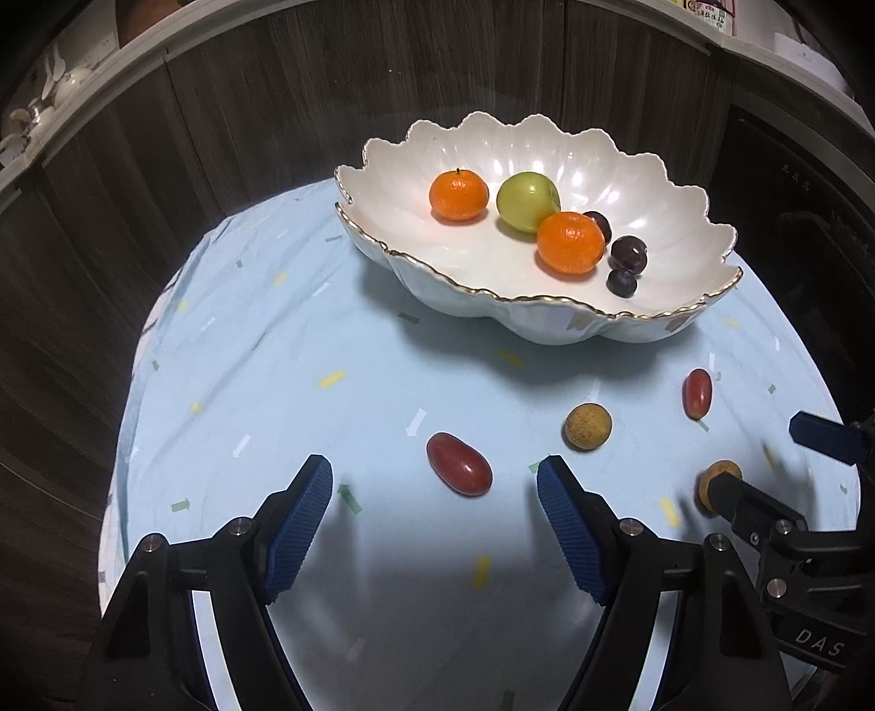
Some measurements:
In real life, the red tomato at 458,464 is about 3.5 centimetres long.
The red tomato at 458,464 is roughly 2.0 centimetres across.
In terms of distance to the camera, between the green fruit at 526,201 and the light blue cloth at 274,383 the larger belongs to the green fruit.
Measured from the camera, the red tomato at 458,464 is 13.9 centimetres away.
